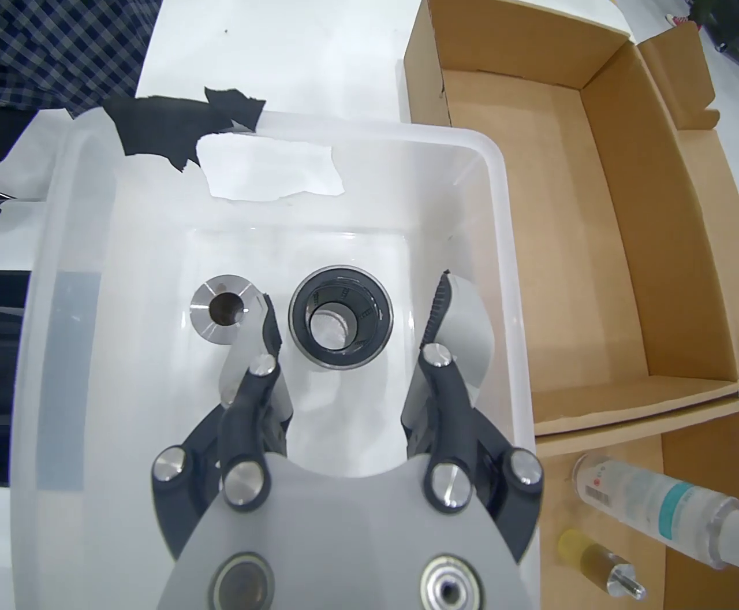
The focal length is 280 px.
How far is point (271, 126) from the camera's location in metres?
0.121

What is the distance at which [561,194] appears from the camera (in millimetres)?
251

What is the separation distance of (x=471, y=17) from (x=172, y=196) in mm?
275

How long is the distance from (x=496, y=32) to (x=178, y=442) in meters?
0.410

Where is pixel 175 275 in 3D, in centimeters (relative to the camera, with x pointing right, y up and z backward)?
(-13.3, 1.2, -19.4)

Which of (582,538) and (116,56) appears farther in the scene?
(116,56)

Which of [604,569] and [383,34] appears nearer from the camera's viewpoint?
[604,569]

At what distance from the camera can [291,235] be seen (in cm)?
21.2

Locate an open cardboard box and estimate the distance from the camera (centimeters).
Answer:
(578, 231), 24.6 centimeters

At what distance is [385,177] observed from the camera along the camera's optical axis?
0.512 feet

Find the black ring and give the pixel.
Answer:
(340, 324)

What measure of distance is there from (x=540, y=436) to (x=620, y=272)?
0.665ft

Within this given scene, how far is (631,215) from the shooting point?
24.3 cm

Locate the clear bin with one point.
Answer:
(499, 190)

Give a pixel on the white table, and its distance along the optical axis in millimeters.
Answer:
(278, 58), 244 millimeters

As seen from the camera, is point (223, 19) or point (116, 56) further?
point (116, 56)

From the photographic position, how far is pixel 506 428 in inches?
4.50

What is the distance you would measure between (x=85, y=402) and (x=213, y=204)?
128 millimetres

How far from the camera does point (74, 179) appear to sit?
0.349ft

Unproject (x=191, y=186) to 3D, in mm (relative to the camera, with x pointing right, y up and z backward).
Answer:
(-100, 62, -159)

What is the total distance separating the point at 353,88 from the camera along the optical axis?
24.8 centimetres
